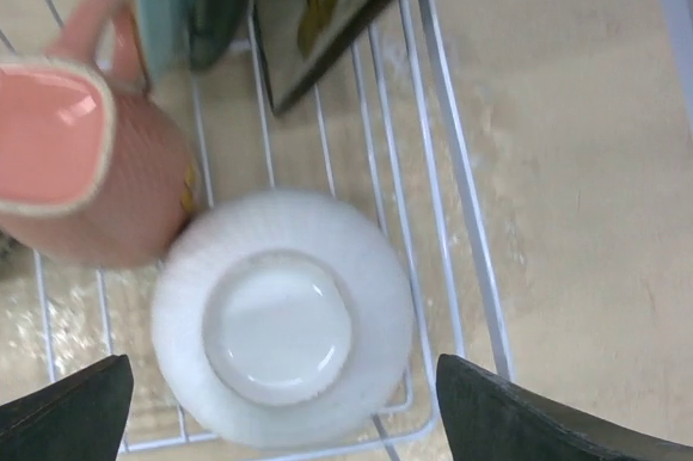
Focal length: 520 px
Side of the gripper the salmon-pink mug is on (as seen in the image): left
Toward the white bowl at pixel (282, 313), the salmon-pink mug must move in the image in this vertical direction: down.
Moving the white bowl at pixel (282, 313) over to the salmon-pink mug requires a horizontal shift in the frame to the left.
